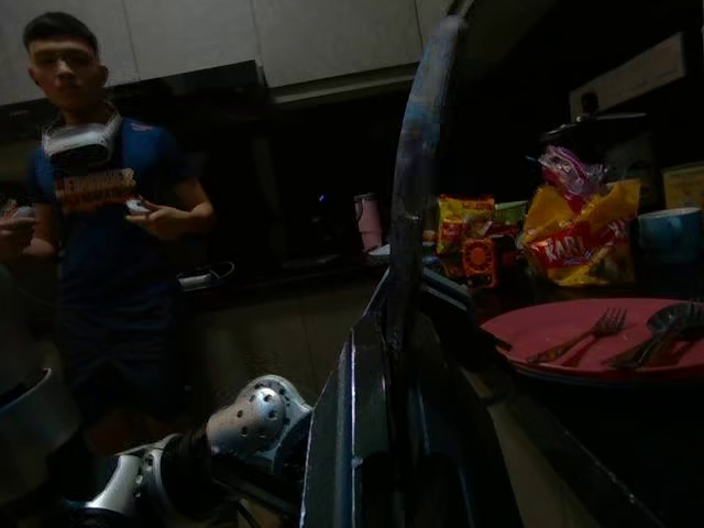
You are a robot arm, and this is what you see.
Prompt: Determine whether the person @ (94, 210) or the spot at (602, 343) is closer to the camera. Reply in plain English.
Response: Should be the spot at (602, 343).

Prompt: Can you tell if the spot at (394, 227) is more than 0.2 meters away from the camera? Reply YES or NO.
Response: NO.

Prompt: how far apart the spot at (61, 163) and the person @ (94, 210)
Reply in plain English.
Response: About 0.147 meters apart.

Prompt: Guess how far the spot at (103, 113) is from the lens. Reply in plain English.
Response: About 1.194 meters from the camera.

Prompt: I need the actual distance from the spot at (98, 482) to the spot at (394, 227), not the on-screen one. Reply in plain English.
Response: I'd say 0.322 meters.

